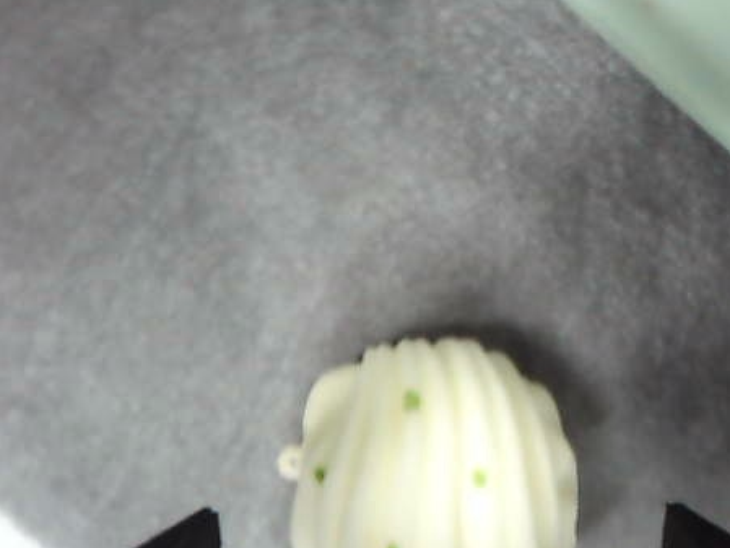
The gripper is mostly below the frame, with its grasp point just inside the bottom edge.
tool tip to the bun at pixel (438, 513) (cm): 0.5
